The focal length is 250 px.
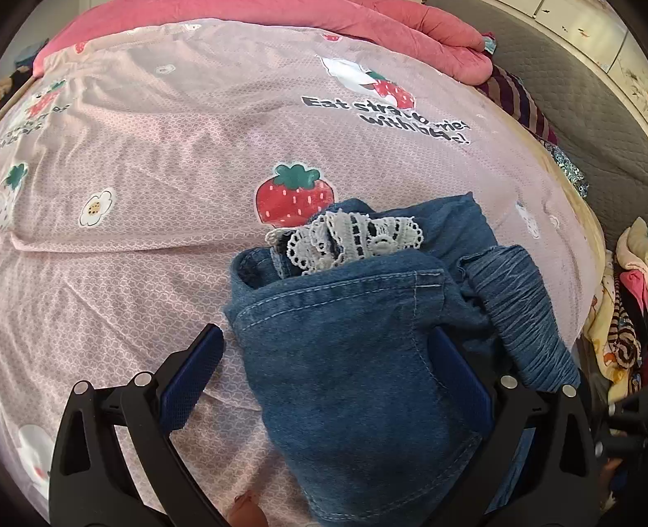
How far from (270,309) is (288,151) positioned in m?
0.15

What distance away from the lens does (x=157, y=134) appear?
0.525 feet

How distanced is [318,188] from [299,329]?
12.6 centimetres

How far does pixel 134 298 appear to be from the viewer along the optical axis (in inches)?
4.21

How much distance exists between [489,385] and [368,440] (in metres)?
0.04

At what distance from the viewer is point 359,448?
0.07 meters

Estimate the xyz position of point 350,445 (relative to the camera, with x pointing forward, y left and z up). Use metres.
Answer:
(0.072, -0.009, -0.064)

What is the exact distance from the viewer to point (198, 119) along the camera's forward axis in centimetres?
17.1

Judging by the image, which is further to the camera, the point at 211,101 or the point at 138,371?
the point at 211,101

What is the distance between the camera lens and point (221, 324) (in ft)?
0.38

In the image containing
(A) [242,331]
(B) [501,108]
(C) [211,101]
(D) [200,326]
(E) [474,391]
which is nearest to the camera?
(E) [474,391]

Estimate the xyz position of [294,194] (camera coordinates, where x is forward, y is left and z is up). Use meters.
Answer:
(0.175, 0.021, 0.049)

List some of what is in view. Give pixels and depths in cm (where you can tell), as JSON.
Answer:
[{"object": "striped garment", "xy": [518, 103]}, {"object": "pink strawberry bedsheet", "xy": [138, 193], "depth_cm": 13.8}, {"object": "pink quilt", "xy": [365, 20]}]

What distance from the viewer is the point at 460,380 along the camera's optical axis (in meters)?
0.07

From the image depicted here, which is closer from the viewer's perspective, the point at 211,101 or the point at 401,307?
the point at 401,307

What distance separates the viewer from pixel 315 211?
0.17 m

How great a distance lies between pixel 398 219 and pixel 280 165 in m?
0.10

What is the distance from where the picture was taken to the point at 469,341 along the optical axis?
9.3 centimetres
